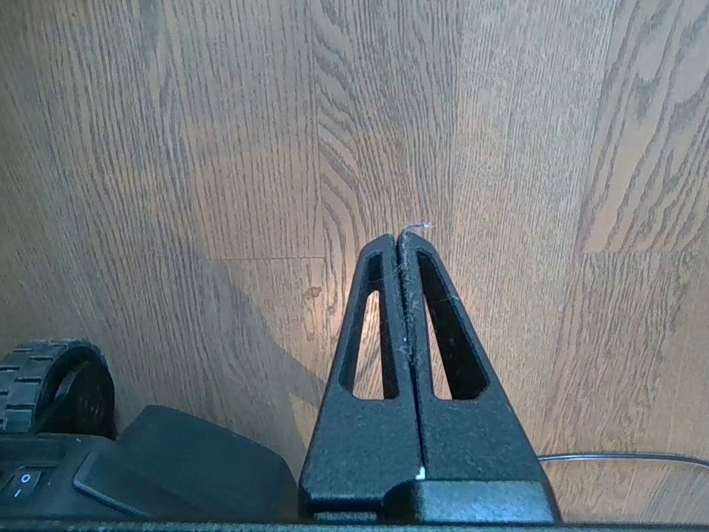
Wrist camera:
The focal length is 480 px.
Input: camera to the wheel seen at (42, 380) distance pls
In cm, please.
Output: about 43.4 cm
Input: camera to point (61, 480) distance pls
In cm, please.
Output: about 32.9 cm
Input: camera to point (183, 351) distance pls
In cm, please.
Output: about 53.6 cm
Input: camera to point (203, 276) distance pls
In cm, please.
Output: about 49.7 cm
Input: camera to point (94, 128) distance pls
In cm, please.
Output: about 43.9 cm
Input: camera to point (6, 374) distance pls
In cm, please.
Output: about 43.6 cm
